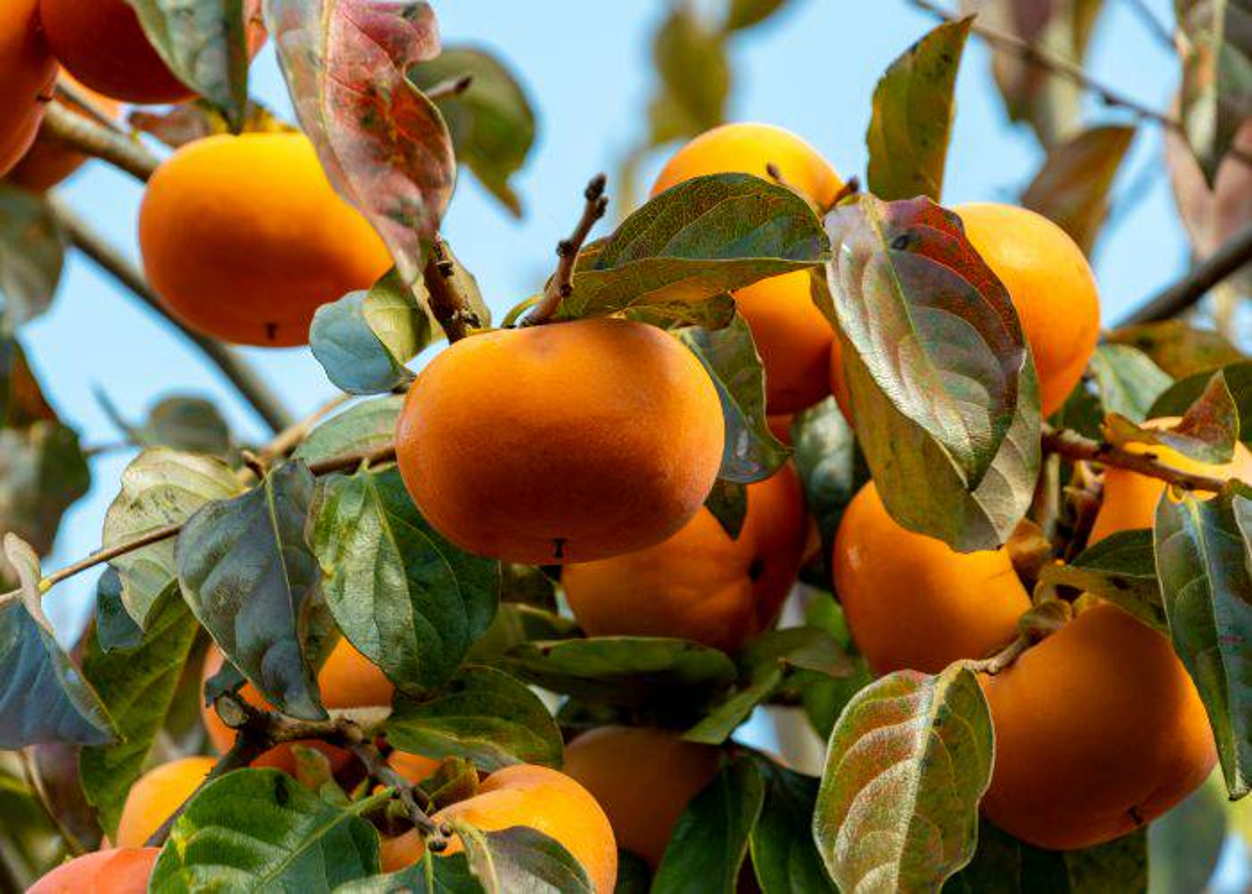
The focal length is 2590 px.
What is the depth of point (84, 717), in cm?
57.5
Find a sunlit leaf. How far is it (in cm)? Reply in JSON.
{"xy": [700, 245], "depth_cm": 58.3}
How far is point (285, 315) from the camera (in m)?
0.788
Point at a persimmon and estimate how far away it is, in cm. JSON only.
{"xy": [560, 440], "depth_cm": 56.3}
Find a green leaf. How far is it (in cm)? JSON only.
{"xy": [932, 385], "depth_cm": 58.6}
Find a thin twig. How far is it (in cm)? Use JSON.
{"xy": [172, 530], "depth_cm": 64.5}
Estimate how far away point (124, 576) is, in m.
0.633
